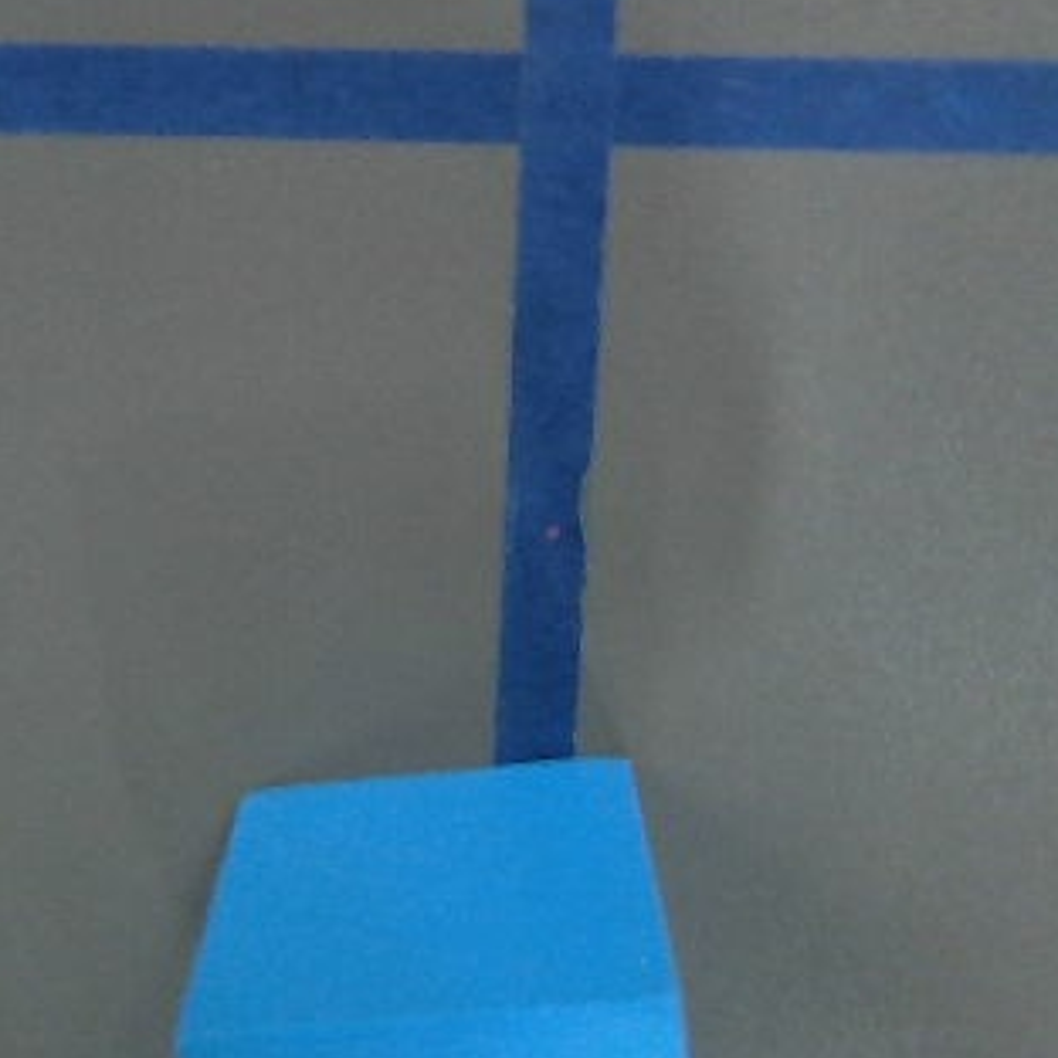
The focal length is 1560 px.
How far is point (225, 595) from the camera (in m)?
0.19
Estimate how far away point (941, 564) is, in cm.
18.3
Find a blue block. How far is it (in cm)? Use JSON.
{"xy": [432, 998], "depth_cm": 14.7}
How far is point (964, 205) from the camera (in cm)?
17.3
